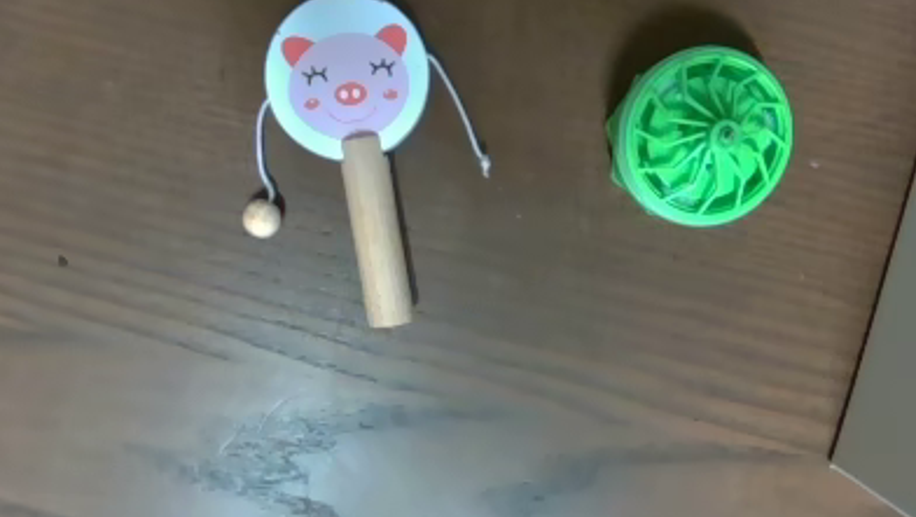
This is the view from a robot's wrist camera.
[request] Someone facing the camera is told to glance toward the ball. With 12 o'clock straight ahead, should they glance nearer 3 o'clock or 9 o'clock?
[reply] 9 o'clock
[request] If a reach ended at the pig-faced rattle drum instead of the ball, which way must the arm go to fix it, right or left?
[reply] right
